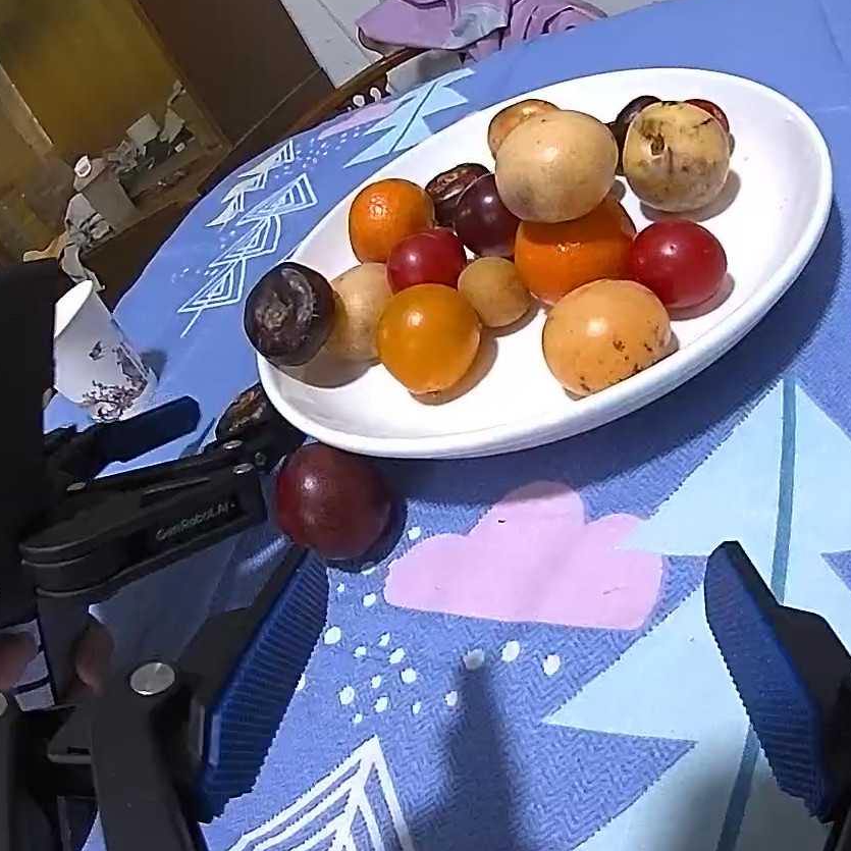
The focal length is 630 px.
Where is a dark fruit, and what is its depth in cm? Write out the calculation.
Position in the image: (290, 304)
Opposite edges: (268, 361), (309, 269)
Size in pixels = √((309 − 268)² + (361 − 269)²) = 101 px
Actual size ≈ 4.0 cm
Depth = focal length × actual size ÷ size in pixels = 630 × 4.0 ÷ 101 = 25.0 cm
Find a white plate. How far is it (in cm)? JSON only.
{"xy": [772, 220], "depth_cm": 22.0}
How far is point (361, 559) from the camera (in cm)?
20.9
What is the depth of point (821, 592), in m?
0.141
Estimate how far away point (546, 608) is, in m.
0.170
